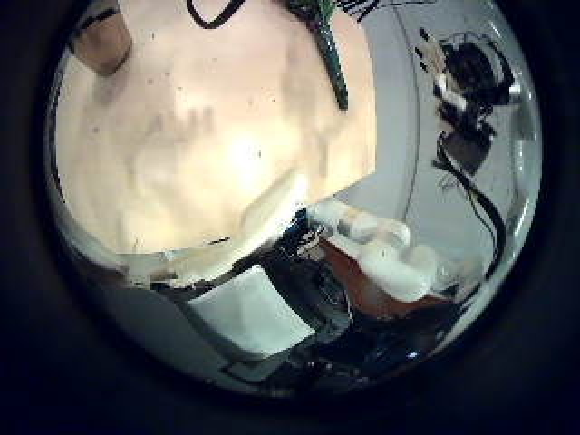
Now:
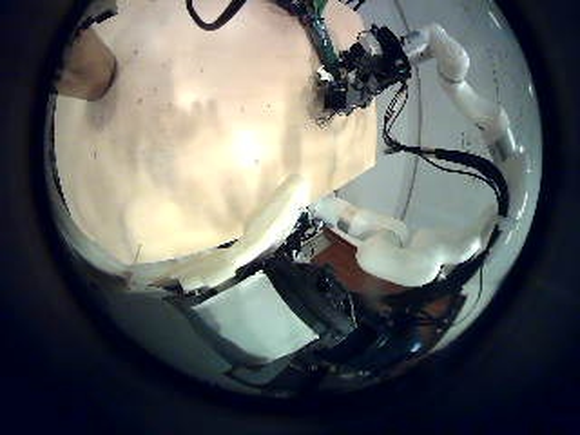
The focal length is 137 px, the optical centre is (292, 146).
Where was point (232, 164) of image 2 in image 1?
[235, 156]
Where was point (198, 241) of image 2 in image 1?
[193, 237]
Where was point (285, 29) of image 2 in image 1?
[292, 33]
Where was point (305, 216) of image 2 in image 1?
[303, 216]
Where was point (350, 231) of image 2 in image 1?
[351, 234]
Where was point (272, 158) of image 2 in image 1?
[275, 154]
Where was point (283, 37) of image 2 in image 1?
[290, 39]
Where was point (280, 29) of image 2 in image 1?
[287, 32]
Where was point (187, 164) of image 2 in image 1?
[189, 152]
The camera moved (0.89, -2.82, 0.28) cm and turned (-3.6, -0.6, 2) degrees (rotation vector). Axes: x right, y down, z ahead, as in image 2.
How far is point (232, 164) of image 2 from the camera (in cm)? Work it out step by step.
In image 1: (235, 156)
Lens distortion: small
Corrected for the turn = (235, 156) rotated by (3.6, 0.6, -2) degrees = (237, 149)
Parallax in y = 149 - 164 = -15 px
Pixels from centre = 149 - 146 = 3 px
Depth = (focal length * move down - pixels from centre * move ahead) / parallax = (137 * (-2.82) - 3 * 0.28) / (-15) = (-386.34 - 0.84) / (-15) = -387.18 / (-15) = 25.8 cm
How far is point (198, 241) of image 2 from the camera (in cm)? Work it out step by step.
In image 1: (193, 237)
Lens distortion: too large to triangulate
Estimated depth ≈ 23.2 cm
